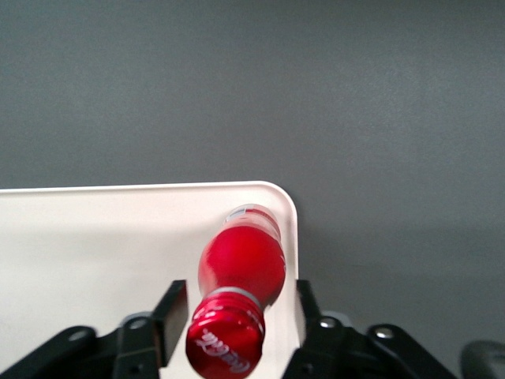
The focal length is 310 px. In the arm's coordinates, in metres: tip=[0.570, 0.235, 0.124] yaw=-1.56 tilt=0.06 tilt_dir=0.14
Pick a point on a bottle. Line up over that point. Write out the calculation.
Bottle: pixel (241, 265)
Where the gripper would land: (237, 294)
Gap right in the picture ≈ 0.002 m
Gap up in the picture ≈ 0.014 m
Picture right, in the arm's axes = (cos(yaw), sin(yaw)) = (cos(-1.56), sin(-1.56)) = (0.011, -1.000)
Picture up, in the arm's axes = (-sin(yaw), cos(yaw)) = (1.000, 0.011)
Move = gap right × picture right + gap up × picture up = 0.002 × (0.011, -1.000) + 0.014 × (1.000, 0.011) = (0.014, -0.002) m
Goal = tip + move = (0.570, 0.235) + (0.014, -0.002) = (0.584, 0.233) m
Length of the move = √(0.014² + (-0.002)²) = 0.014 m
Lined up already (within 0.02 m)? 0.014 < 0.02, so yes
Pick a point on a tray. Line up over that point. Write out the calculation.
Tray: pixel (95, 237)
Where the gripper would land: (237, 294)
Gap right in the picture ≈ -0.150 m
Gap up in the picture ≈ 0.002 m
Picture right, in the arm's axes = (cos(yaw), sin(yaw)) = (cos(-1.56), sin(-1.56)) = (0.011, -1.000)
Picture up, in the arm's axes = (-sin(yaw), cos(yaw)) = (1.000, 0.011)
Move = gap right × picture right + gap up × picture up = -0.150 × (0.011, -1.000) + 0.002 × (1.000, 0.011) = (0.000, 0.150) m
Goal = tip + move = (0.570, 0.235) + (0.000, 0.150) = (0.570, 0.385) m
Length of the move = √(0.000² + 0.150²) = 0.150 m
Lined up already (within 0.02 m)? 0.150 ≥ 0.02, so no
